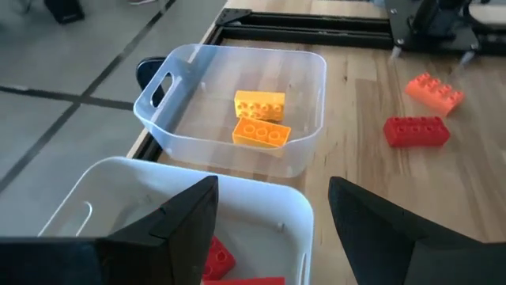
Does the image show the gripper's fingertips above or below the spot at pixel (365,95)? below
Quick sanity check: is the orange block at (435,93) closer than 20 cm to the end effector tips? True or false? false
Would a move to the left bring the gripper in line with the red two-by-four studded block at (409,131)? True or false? false
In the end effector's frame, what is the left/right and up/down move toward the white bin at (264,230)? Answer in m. 0.001 m to the left, then 0.109 m down
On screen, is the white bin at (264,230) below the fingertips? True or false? true
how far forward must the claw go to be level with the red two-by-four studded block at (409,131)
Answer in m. 0.190 m
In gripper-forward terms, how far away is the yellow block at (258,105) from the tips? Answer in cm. 22.6 cm
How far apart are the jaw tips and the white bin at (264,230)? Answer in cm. 15.5 cm
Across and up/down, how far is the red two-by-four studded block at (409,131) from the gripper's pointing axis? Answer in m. 0.171 m to the right, then 0.031 m down
